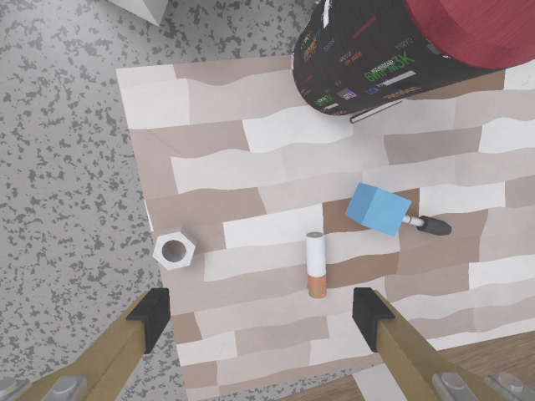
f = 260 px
Quick sanity check: is the can closer than 30 cm to the end effector tips? True or false?
true
What distance along the pointing axis separates the jaws from the battery? Reply in plain English.
Depth-wise, along the approach, the battery lies in front of the fingers by 7.4 cm.
To point the jaws dead-on at the driver bit at (373, 111), how much should they move horizontally and vertically in the gripper's frame? Reply in plain English.
For a straight-on approach to the driver bit at (373, 111), shift the end effector 8.0 cm to the right and 10.0 cm up.
How far are the gripper fingertips from the block at (377, 209)? Reply in plain English.
Right now, the block at (377, 209) is 10.5 cm from the gripper tips.
Quick one: lateral offset from the jaws to the battery? Reply in plain English.
Measured sideways from the fingers, the position of the battery is 4.1 cm to the right.
